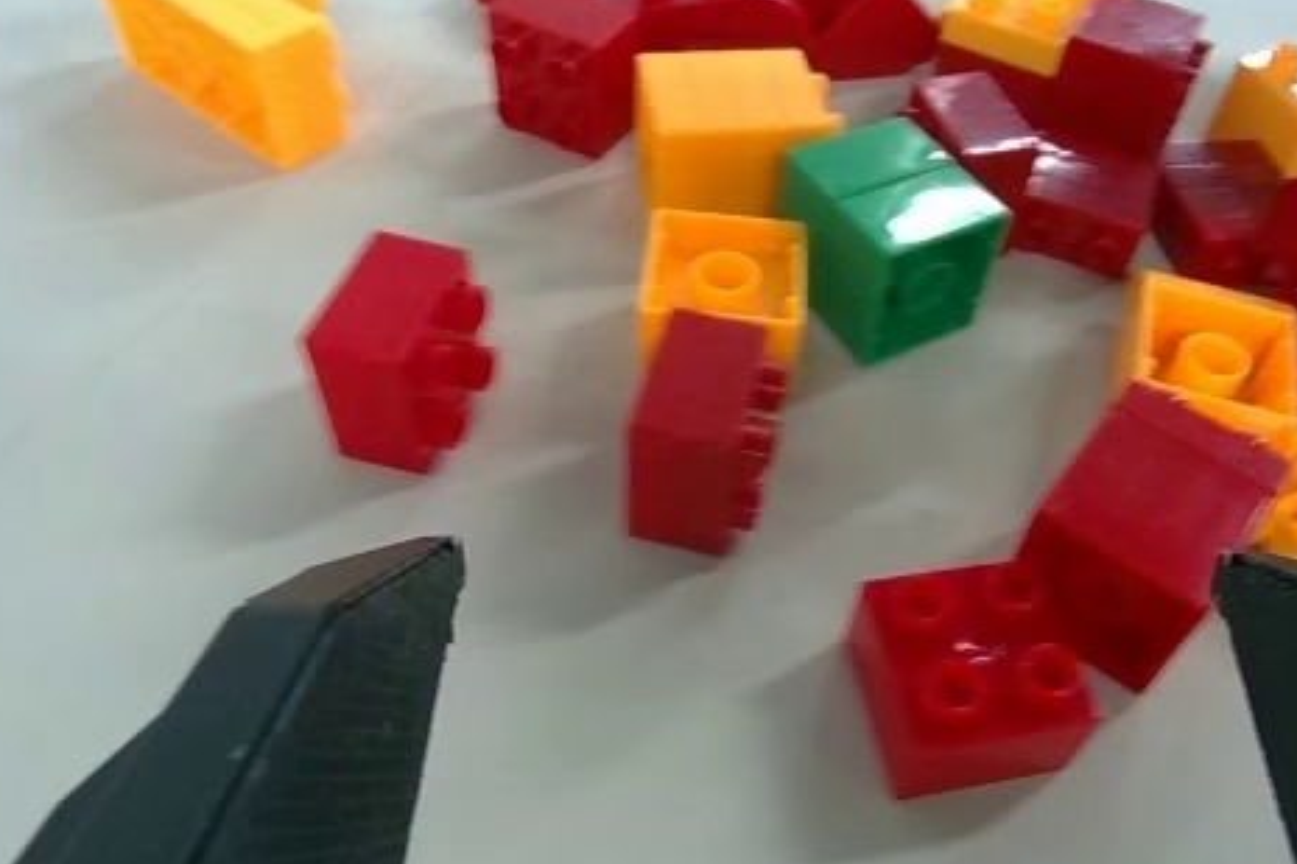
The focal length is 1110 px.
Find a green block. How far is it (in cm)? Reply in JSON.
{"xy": [904, 230], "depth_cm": 21.6}
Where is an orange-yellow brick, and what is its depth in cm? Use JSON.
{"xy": [225, 26], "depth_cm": 24.4}
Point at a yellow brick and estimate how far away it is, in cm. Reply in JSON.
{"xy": [1287, 104], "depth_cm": 25.5}
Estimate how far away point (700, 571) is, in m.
0.201
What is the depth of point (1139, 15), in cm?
26.5
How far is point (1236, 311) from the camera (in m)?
0.220
